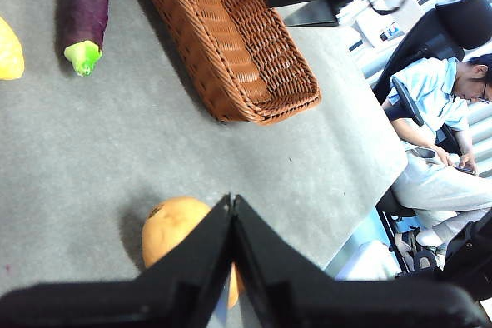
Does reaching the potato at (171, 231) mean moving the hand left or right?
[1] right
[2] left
2
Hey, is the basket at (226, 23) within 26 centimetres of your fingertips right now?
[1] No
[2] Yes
1
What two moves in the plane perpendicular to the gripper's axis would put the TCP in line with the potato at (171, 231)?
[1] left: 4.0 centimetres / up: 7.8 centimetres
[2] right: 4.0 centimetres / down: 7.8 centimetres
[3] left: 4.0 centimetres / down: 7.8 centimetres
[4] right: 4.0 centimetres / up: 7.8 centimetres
3
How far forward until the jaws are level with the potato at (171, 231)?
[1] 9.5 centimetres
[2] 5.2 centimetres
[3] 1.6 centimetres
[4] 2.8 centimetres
1
